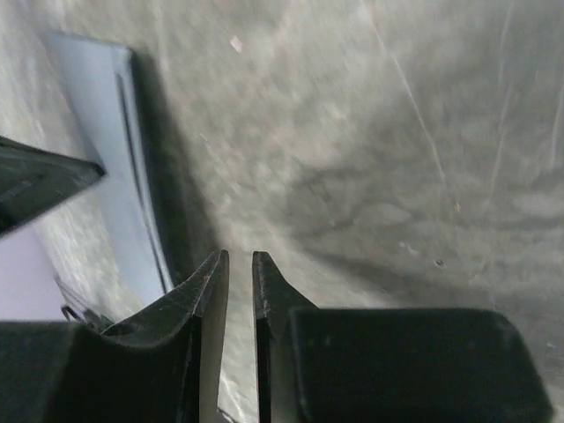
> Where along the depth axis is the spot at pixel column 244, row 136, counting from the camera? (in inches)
5.9 inches, roughly.
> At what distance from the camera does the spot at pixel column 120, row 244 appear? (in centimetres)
That's 32.6 centimetres.
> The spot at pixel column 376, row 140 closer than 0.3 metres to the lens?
Yes
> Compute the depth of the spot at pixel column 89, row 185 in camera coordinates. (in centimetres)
I'd say 26.9 centimetres.
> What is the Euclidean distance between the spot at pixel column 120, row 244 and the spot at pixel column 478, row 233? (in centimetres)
29.7 centimetres or so.
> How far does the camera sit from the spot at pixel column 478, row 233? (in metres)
Looks like 0.100 metres.
